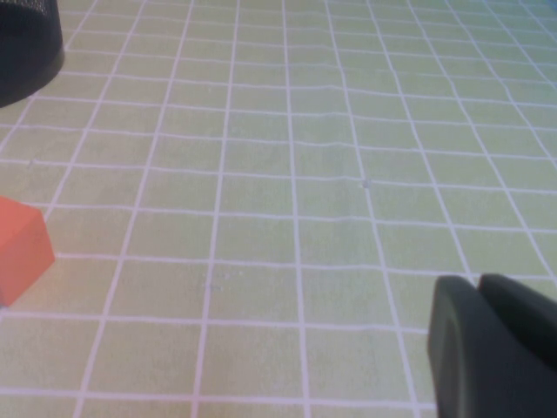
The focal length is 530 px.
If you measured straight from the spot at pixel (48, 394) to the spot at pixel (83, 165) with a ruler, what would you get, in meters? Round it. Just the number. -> 0.16
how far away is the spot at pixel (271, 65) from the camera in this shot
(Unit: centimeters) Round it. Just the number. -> 45
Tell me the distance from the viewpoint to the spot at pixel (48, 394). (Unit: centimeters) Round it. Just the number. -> 22
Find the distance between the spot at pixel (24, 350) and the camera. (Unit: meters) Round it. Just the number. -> 0.23
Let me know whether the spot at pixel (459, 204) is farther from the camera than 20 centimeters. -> Yes
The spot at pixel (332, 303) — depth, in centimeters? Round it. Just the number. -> 27
